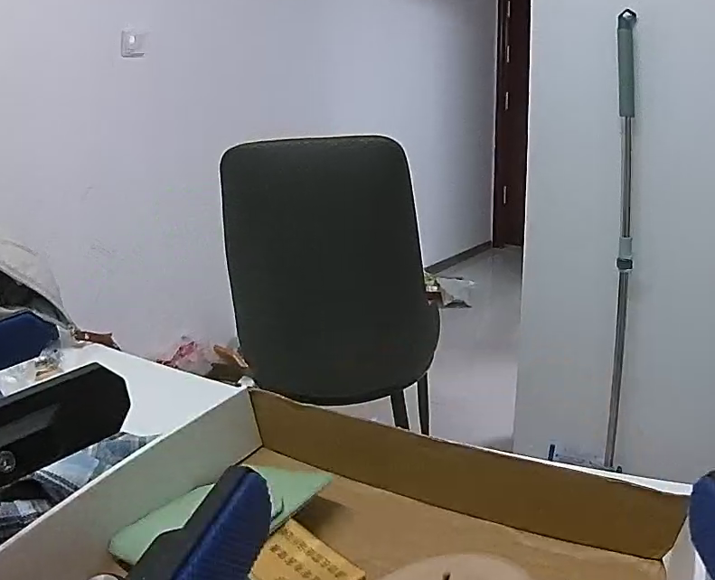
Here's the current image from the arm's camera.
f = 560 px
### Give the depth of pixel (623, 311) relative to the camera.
113.1 cm

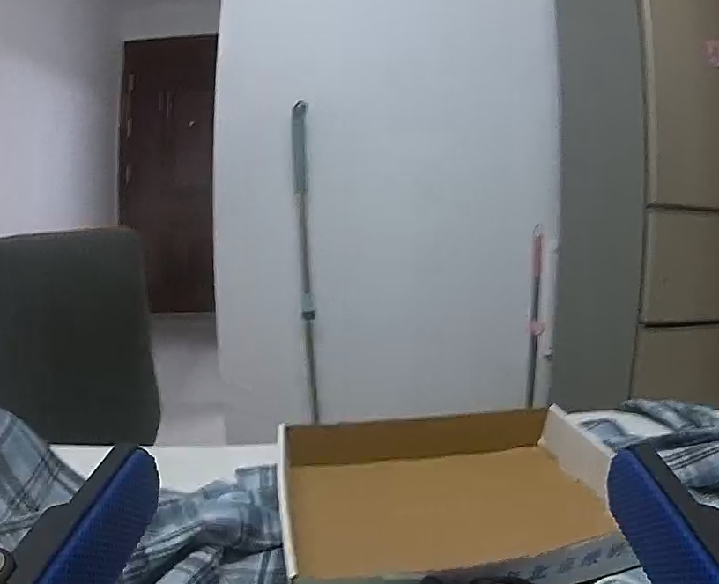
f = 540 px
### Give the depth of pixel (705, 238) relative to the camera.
100.2 cm

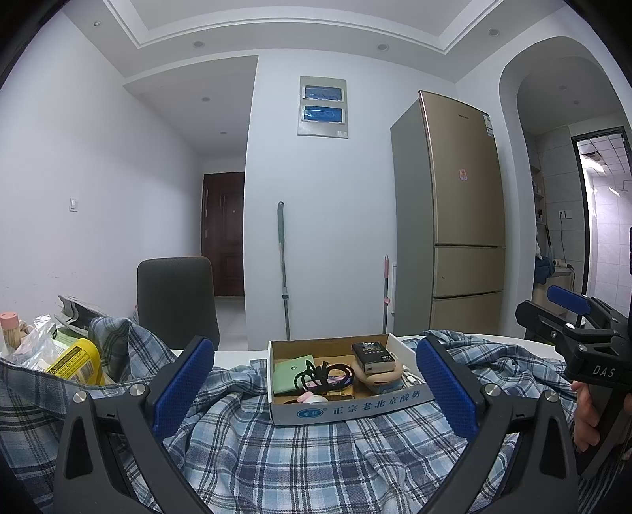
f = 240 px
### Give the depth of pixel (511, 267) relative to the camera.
124.0 cm

